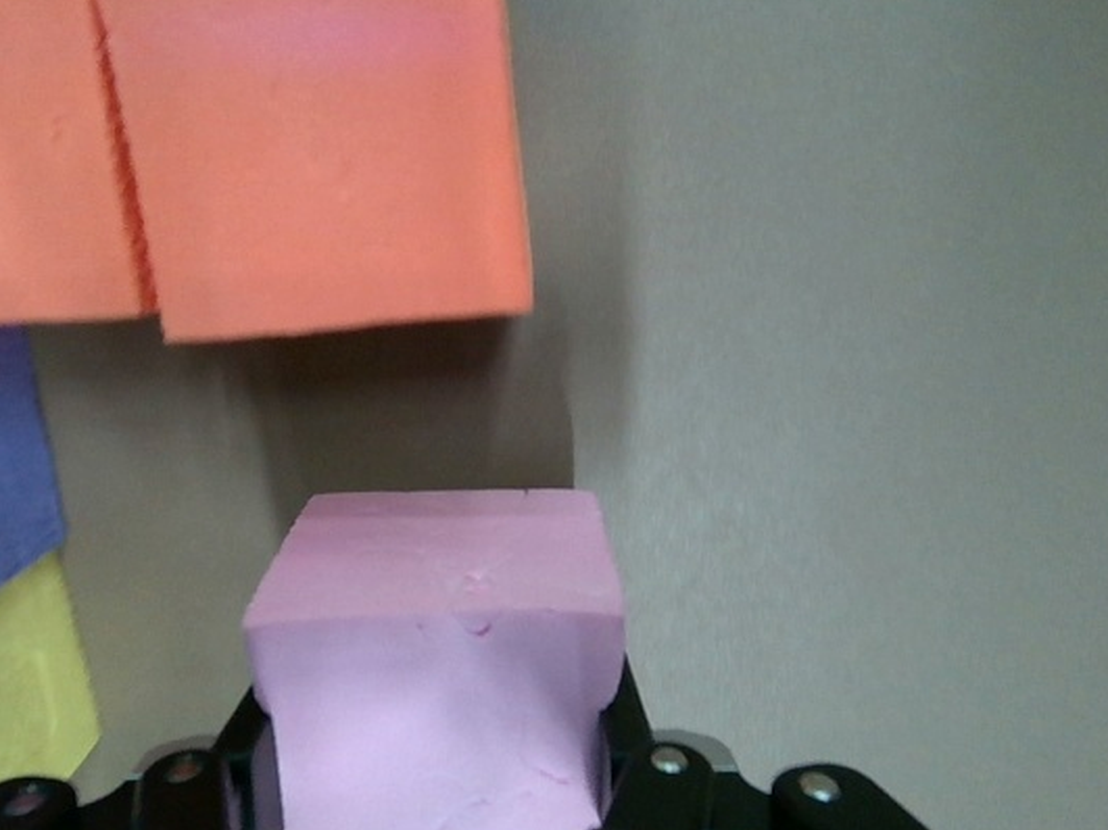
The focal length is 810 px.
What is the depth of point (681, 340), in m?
0.191
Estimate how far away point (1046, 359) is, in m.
0.190
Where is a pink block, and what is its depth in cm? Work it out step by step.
Pixel: (439, 635)
Edges: (257, 688), (614, 688)
Span in the image = 614 − 257 = 357 px
Real span ≈ 5.6 cm
Distance = focal length × real span ÷ span in the image = 810 × 5.6 ÷ 357 = 12.7 cm
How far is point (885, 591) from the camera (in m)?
0.204
